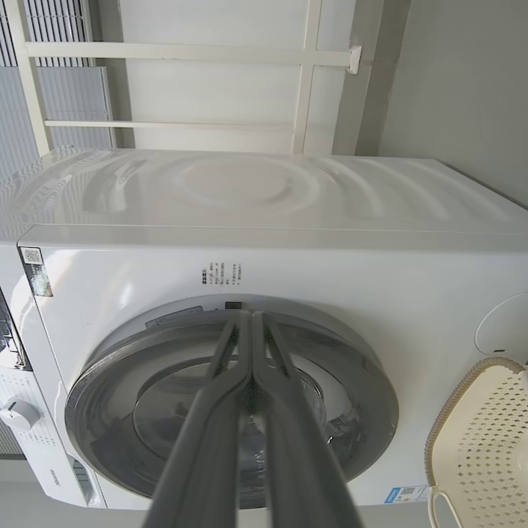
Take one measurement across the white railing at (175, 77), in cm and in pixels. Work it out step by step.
True size ≈ 79.7 cm
Edges: (20, 77), (312, 77)
Size in the image = 312 - 20 = 292 px
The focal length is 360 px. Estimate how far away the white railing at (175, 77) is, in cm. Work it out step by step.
Distance = focal length · true size / size in the image = 360 · 79.7 / 292 = 98.3 cm
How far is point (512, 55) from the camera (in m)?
0.553
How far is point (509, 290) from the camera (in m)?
0.416
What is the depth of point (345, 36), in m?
1.033
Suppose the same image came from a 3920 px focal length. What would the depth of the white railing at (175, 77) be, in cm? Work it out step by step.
Distance = focal length · true size / size in the image = 3920 · 79.7 / 292 = 1069.9 cm
